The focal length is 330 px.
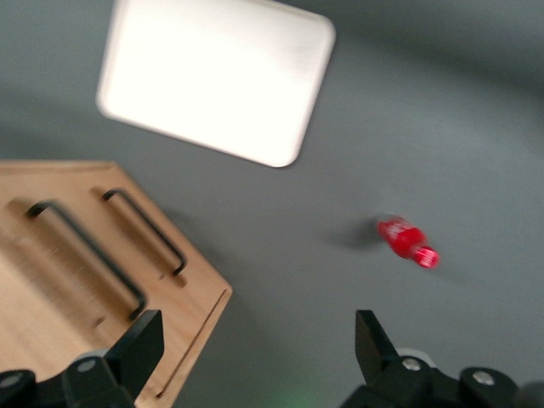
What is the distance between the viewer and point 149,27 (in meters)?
0.586

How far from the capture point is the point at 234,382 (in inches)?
27.09

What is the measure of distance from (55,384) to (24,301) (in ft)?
0.885

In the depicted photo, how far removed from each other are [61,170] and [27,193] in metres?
0.099

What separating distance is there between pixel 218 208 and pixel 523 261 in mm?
580

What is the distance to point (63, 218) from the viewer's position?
15.03 inches

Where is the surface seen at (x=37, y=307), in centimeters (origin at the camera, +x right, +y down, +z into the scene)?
(-22.4, 9.7, 30.5)

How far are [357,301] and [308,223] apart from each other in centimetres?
18.1

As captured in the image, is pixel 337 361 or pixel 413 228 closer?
pixel 413 228

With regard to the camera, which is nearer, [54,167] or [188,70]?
[54,167]

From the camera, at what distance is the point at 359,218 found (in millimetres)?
614

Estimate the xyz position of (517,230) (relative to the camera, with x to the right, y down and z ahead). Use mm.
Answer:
(443, 48, 595)

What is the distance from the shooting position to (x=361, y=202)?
2.000 ft

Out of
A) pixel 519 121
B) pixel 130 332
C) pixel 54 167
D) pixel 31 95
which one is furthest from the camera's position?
pixel 31 95

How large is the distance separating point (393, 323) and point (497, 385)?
0.611 meters

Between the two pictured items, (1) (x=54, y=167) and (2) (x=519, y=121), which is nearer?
(1) (x=54, y=167)

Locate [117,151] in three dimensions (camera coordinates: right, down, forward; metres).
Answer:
(-0.305, -0.102, 0.628)

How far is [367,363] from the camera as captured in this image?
0.391ft

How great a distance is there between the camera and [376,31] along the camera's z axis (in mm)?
561

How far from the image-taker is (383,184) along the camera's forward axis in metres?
0.601

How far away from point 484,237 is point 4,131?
3.089 feet

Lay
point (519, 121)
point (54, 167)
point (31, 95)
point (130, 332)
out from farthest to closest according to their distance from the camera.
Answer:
point (31, 95)
point (519, 121)
point (54, 167)
point (130, 332)

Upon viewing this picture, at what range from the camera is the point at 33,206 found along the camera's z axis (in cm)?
37.0
